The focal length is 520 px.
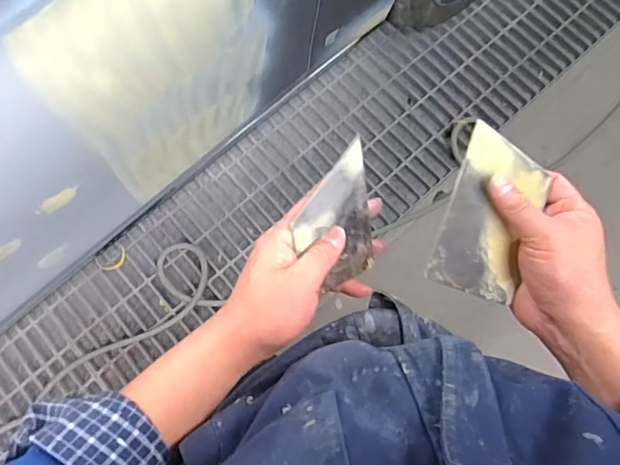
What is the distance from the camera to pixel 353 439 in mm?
242

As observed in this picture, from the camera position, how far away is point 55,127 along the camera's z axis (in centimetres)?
71.5

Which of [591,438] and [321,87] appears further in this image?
[321,87]

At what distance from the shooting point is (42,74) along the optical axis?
64.6 centimetres

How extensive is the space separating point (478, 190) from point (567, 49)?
50.35 inches

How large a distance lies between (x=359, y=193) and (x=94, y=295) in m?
1.179

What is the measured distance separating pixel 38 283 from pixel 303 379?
821mm

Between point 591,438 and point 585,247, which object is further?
point 585,247

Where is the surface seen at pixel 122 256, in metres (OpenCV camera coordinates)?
(-0.507, 0.065, 1.412)

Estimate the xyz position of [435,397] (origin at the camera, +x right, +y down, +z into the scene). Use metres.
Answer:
(0.064, 0.084, 0.266)

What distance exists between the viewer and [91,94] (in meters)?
0.718

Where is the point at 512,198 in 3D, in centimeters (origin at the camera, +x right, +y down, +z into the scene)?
(14.3, -2.4, 36.9)

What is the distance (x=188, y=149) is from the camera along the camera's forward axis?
1.017 meters

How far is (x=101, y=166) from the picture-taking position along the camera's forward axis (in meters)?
0.847

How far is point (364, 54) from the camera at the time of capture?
150.3 centimetres

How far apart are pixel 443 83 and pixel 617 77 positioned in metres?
0.444

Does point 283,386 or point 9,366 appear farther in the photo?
point 9,366

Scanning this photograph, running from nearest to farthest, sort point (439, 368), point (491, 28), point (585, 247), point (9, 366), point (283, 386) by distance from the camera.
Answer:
point (439, 368) → point (283, 386) → point (585, 247) → point (9, 366) → point (491, 28)

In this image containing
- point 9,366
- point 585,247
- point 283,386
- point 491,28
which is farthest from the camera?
point 491,28

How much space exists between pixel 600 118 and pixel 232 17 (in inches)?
41.45

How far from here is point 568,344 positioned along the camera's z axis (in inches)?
14.47

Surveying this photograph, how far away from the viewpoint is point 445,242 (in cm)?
38.1

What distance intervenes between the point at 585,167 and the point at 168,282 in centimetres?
113.8
